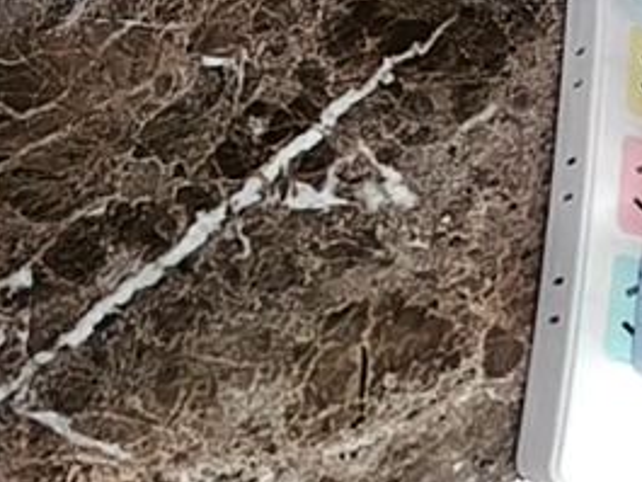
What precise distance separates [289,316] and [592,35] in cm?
14.2

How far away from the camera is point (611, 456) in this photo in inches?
9.77

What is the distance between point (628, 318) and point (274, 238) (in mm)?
117

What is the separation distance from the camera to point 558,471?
24.6 centimetres

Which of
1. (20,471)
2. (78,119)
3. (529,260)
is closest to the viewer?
(20,471)

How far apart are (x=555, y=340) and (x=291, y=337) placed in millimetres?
86

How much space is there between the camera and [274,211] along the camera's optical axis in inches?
10.56

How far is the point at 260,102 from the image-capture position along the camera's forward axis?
0.895 feet

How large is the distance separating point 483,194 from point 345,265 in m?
0.056

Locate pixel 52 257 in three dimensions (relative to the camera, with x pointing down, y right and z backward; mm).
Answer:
(4, -84, -251)

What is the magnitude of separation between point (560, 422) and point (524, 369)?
1.30 inches

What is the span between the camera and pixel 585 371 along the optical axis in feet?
0.821

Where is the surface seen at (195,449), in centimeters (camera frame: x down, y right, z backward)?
(6.4, -3.9, -25.1)

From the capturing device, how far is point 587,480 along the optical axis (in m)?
0.246

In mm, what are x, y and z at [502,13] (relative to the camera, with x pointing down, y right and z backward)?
(-85, 67, -298)

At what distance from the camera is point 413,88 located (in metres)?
0.285

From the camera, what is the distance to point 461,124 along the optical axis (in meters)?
0.287

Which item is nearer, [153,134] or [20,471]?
[20,471]

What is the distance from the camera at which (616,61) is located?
27.0cm

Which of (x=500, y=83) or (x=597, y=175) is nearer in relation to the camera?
(x=597, y=175)

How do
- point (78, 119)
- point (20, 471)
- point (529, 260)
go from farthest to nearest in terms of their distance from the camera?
1. point (529, 260)
2. point (78, 119)
3. point (20, 471)

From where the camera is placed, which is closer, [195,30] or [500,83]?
[195,30]

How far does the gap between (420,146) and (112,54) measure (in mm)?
108
